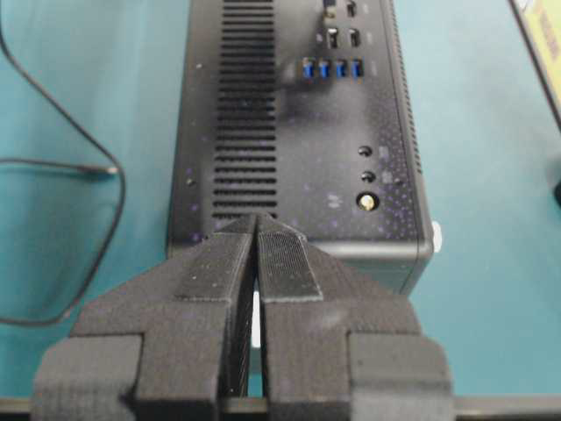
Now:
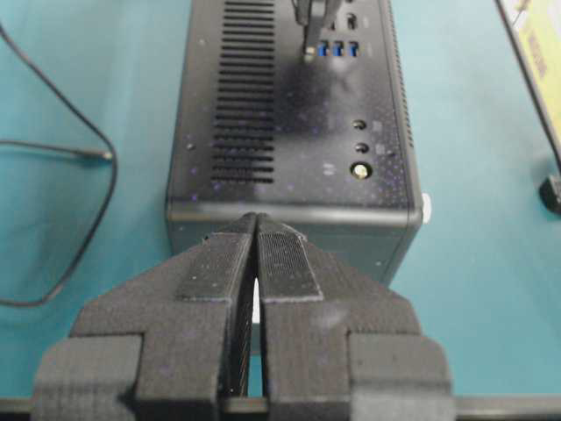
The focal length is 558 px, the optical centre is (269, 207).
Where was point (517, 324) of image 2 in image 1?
[533, 333]
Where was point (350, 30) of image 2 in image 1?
[353, 46]
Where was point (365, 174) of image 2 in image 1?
[371, 205]
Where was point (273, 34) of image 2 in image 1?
[274, 55]
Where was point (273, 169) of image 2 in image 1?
[276, 203]
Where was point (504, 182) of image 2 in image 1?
[517, 184]
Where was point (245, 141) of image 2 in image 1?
[247, 174]
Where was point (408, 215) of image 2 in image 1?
[418, 247]
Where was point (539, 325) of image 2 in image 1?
[555, 334]
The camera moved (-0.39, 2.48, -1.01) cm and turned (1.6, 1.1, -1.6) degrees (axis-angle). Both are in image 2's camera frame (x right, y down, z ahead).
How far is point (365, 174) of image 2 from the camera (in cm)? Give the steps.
Same point in image 1: (371, 205)
Lens distortion: small
Corrected for the turn = (371, 205) rotated by (-1.6, -1.1, 1.6) degrees = (360, 223)
Parallax in y = 223 - 174 = 49 px
Pixels from centre = 223 - 207 = 16 px
Depth = (focal length * move down - pixels from centre * move ahead) / parallax = (558 * 2.48 - 16 * (-1.01)) / 49 = (1383.84 - (-16.16)) / 49 = 1400 / 49 = 28.6 cm
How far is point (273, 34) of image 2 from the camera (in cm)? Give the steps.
Same point in image 1: (274, 55)
Lens distortion: small
Corrected for the turn = (274, 55) rotated by (-1.6, -1.1, 1.6) degrees = (267, 72)
Parallax in y = 72 - 34 = 38 px
Pixels from centre = 72 - 207 = -135 px
Depth = (focal length * move down - pixels from centre * move ahead) / parallax = (558 * 2.48 - (-135) * (-1.01)) / 38 = (1383.84 - 136.35) / 38 = 1247.49 / 38 = 32.8 cm
